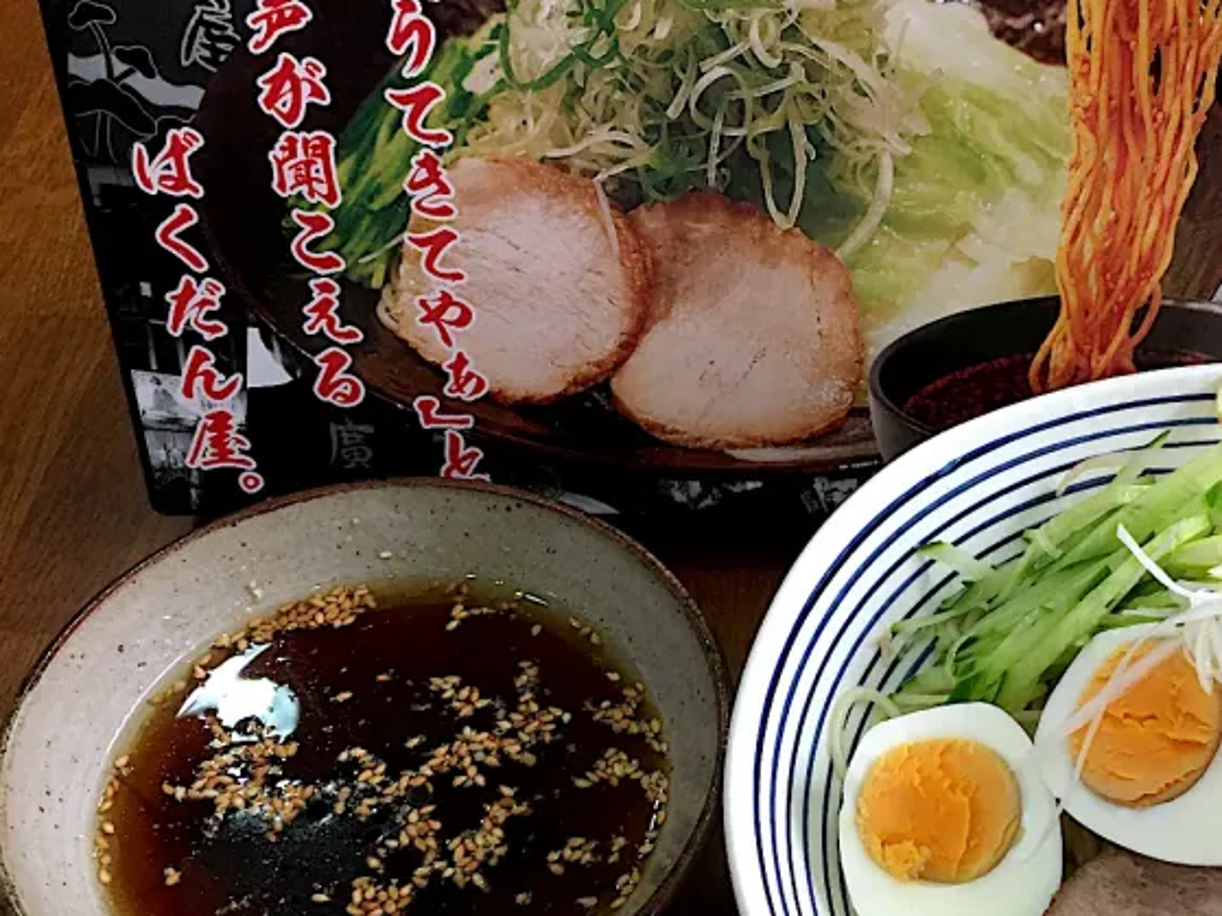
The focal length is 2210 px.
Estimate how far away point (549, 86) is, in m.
0.45
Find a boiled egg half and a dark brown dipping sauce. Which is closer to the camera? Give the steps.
Boiled egg half: pixel (949, 842), depth ≈ 41.5 cm
Dark brown dipping sauce: pixel (381, 814), depth ≈ 45.8 cm
Comparison: 41.5 < 45.8
Closer: boiled egg half
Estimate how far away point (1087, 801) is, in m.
0.42
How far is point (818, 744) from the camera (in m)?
0.43
